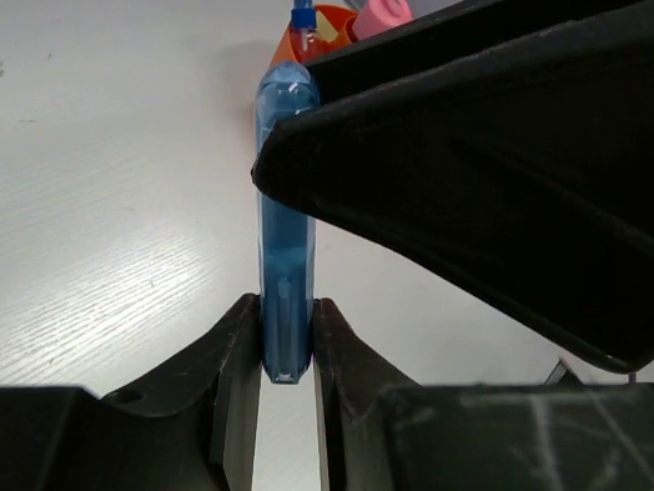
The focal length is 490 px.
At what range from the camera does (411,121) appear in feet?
0.258

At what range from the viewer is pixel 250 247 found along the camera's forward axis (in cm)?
41.7

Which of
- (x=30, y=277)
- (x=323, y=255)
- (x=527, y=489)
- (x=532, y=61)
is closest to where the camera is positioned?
(x=527, y=489)

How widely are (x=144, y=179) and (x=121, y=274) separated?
89 mm

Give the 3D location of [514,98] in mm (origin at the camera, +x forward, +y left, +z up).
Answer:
(74, -28, 22)

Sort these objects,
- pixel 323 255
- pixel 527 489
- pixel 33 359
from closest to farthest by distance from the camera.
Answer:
pixel 527 489
pixel 33 359
pixel 323 255

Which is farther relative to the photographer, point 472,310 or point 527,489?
point 472,310

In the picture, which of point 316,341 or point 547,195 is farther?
point 316,341

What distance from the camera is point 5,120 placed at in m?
0.367

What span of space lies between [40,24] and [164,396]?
47.3 cm

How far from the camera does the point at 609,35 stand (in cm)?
7.0

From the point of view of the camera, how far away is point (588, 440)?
0.033 metres

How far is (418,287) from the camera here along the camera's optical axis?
48.6 cm

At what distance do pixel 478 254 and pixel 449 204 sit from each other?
12mm

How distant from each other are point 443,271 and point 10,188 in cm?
36.0

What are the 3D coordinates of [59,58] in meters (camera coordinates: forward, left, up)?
(0.415, 0.234, 0.163)

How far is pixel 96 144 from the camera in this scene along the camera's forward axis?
394mm

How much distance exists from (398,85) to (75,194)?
351 mm

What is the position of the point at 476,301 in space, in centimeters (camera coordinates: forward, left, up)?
(51.5, -15.5, -5.9)

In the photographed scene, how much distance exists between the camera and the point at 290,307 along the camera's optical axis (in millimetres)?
121

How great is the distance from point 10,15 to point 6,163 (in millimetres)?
156

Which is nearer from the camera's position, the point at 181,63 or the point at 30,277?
the point at 30,277

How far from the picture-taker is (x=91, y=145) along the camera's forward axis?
392 mm
